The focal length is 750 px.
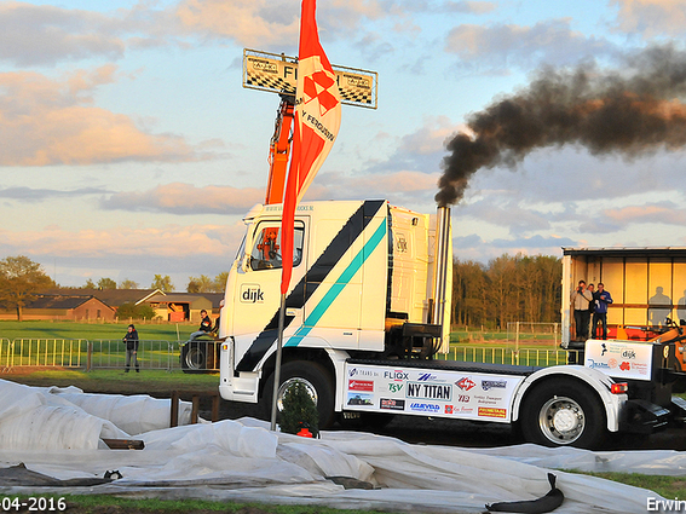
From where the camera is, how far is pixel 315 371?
1086cm

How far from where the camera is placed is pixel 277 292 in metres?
11.1

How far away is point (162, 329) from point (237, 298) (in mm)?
62791

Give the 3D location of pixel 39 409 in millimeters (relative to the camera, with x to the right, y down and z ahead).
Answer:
(-2880, 1446, 7172)

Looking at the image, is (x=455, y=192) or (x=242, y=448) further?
(x=455, y=192)

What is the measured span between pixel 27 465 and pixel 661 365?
8.06 metres

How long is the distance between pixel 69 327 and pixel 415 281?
68.8 meters

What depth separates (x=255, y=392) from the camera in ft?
36.8

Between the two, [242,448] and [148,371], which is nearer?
[242,448]

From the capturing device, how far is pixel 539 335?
2974cm

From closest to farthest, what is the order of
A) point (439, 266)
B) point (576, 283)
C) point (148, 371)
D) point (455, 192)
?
1. point (439, 266)
2. point (455, 192)
3. point (576, 283)
4. point (148, 371)

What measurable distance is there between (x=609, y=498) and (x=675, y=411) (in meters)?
5.25

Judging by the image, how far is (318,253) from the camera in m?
11.1

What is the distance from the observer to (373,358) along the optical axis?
1088cm

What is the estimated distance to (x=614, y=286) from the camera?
21.2 meters

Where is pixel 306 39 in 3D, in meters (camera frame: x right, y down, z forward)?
(-0.39, -2.32, 8.01)

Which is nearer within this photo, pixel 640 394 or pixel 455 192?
pixel 640 394

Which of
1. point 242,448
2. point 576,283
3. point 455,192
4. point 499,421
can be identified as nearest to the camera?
point 242,448

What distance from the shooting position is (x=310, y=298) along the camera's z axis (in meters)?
11.0

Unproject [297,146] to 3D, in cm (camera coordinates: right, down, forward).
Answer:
(-48, -115, 782)

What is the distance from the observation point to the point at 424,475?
664 centimetres

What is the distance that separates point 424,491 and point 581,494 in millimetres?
1300

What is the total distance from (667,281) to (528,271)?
39175mm
